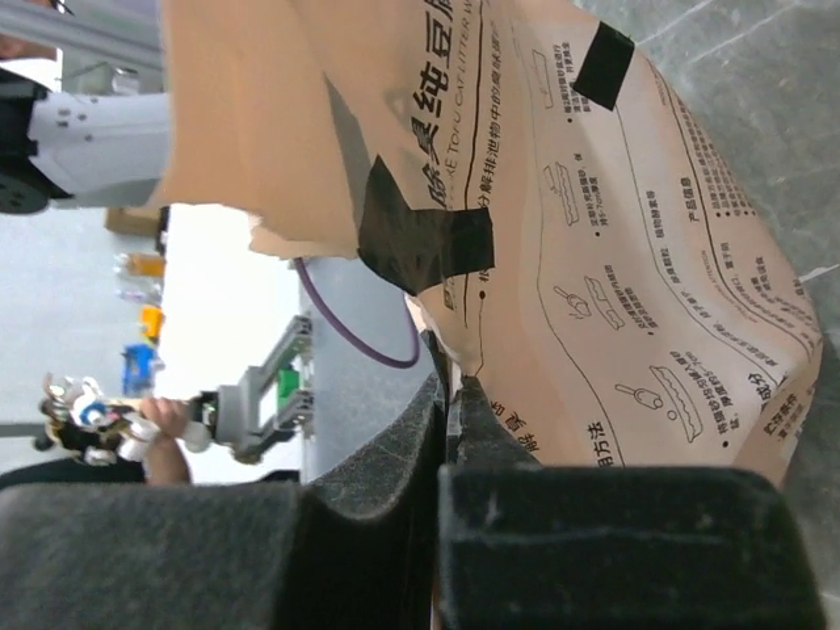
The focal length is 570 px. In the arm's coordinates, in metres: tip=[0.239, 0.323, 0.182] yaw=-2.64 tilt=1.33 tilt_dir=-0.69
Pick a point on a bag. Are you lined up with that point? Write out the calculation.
Bag: pixel (450, 138)
Where the gripper would land if lowered straight down: (807, 412)
Offset right in the picture ≈ 0.014 m, ignoring height (the point only appears left of the landing spot because of the viewpoint)
Offset up in the picture ≈ 0.061 m
Picture right, in the arm's axes = (cos(yaw), sin(yaw)) = (cos(-2.64), sin(-2.64)) = (-0.877, -0.481)
Picture up, in the arm's axes = (-sin(yaw), cos(yaw)) = (0.481, -0.877)
Move = offset right × picture right + offset up × picture up = 0.014 × (-0.877, -0.481) + 0.061 × (0.481, -0.877) = (0.017, -0.060) m
New position = tip + move = (0.239, 0.323) + (0.017, -0.060) = (0.256, 0.263) m
Distance to move = √(0.017² + (-0.060)²) = 0.062 m
Lined up (within 0.02 m)? 0.062 ≥ 0.02, so no
